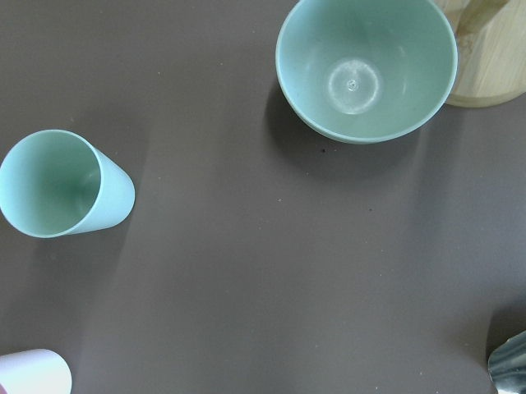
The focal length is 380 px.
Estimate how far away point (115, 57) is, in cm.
36.0
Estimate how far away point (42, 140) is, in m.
0.274
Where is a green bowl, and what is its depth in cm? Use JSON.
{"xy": [366, 67], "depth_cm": 33.7}
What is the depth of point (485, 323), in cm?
31.0
